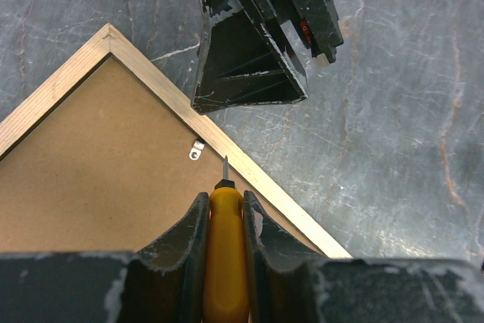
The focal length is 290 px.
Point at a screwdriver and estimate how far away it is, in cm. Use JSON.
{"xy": [225, 289], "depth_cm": 7.9}
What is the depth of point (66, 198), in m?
0.213
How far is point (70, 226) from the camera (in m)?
0.214
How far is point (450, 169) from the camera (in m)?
0.303
